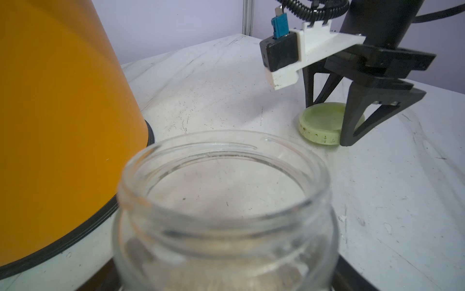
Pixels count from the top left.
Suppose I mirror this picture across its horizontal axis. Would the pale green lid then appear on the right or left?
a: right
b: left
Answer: a
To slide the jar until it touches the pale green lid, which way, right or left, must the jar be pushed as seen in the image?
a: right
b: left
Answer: a
